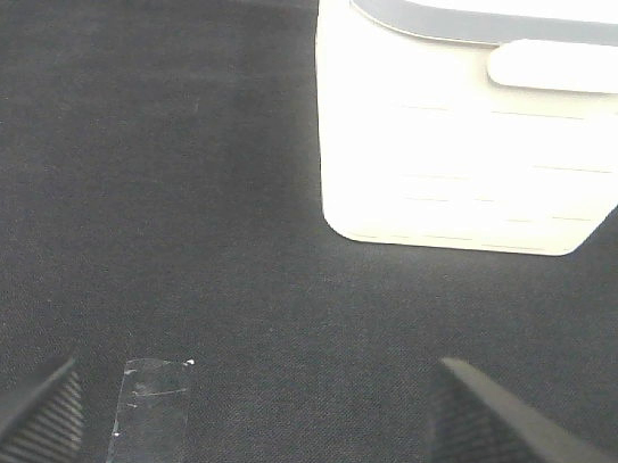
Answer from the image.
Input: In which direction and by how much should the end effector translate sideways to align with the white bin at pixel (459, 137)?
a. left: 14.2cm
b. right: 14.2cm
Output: b
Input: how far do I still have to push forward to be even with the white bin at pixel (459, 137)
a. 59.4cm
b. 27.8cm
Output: b
